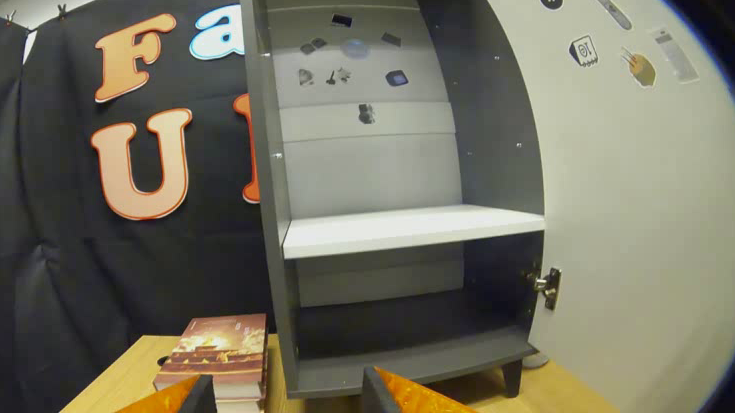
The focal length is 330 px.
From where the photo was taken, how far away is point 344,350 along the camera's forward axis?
0.42m

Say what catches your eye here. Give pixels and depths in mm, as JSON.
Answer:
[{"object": "grey cabinet", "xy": [269, 169], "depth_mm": 304}]

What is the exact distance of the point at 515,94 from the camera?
0.42m

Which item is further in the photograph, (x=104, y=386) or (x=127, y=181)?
(x=127, y=181)

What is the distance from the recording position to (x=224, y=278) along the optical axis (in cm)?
71.7

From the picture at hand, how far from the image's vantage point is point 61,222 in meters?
0.58

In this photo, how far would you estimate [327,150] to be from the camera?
24.00 inches

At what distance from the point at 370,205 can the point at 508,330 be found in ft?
1.21

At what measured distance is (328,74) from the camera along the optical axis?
1.989 feet

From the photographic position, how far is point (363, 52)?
0.62 meters

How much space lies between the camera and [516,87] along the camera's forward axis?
1.358ft

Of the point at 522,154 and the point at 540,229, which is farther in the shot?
the point at 522,154

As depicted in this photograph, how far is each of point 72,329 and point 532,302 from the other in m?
1.12

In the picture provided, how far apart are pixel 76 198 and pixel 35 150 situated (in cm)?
22.3

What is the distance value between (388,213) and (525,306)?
308mm

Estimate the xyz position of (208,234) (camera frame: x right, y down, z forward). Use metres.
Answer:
(-0.380, 0.074, 0.697)

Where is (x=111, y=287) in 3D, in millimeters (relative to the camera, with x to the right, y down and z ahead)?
(-726, 262, 675)

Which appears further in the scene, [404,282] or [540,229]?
[404,282]
